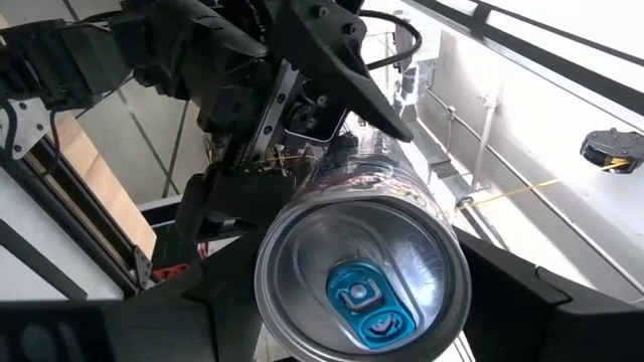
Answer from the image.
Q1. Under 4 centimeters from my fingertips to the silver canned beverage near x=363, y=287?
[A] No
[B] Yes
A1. [B] Yes

